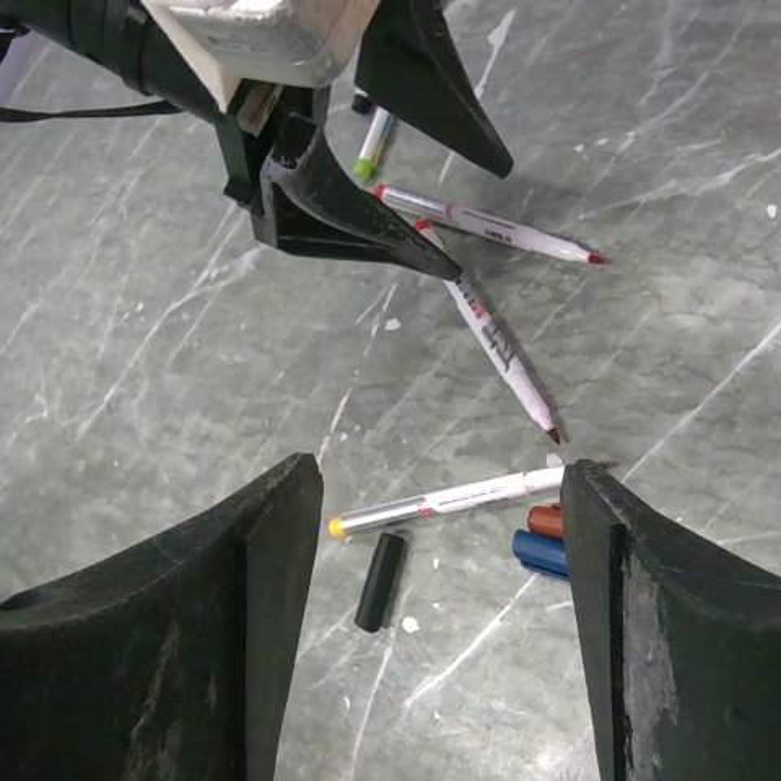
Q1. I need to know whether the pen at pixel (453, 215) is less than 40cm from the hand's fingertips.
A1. yes

